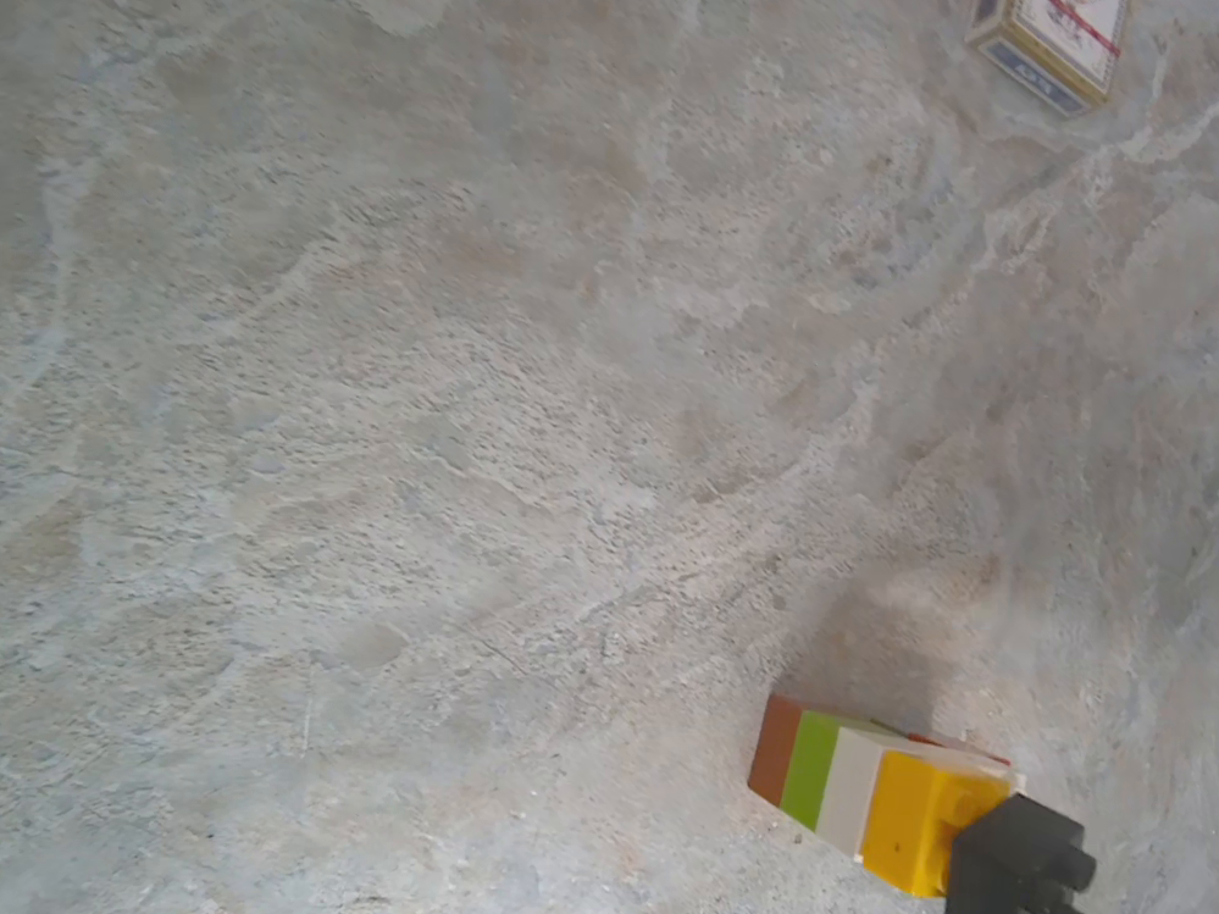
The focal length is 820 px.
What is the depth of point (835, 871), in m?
0.295
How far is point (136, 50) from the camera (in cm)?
18.1
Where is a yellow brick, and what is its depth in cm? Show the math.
Pixel: (932, 801)
Edge pixels: (921, 897), (948, 768)
Span in pixels = √((948 - 921)² + (897 - 768)²) = 132 px
True span ≈ 3.3 cm
Depth = focal length · true span / span in pixels = 820 · 3.3 / 132 = 20.5 cm
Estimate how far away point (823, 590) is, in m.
0.281
